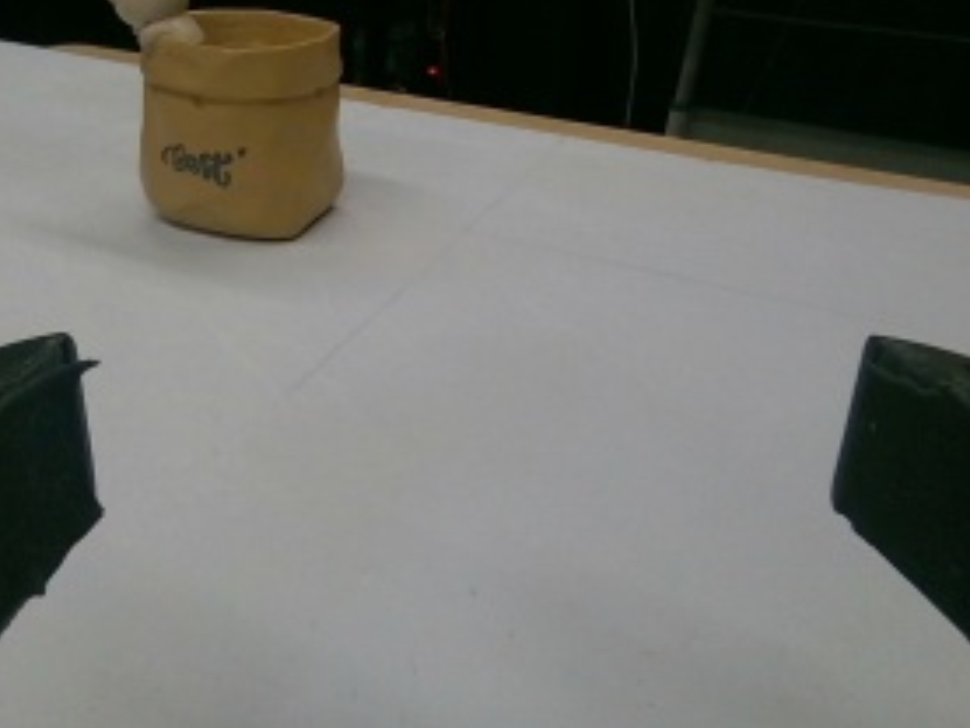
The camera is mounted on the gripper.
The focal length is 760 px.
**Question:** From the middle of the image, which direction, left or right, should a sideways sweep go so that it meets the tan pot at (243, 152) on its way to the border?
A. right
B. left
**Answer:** B

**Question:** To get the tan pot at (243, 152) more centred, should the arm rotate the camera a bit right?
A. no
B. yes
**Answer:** A

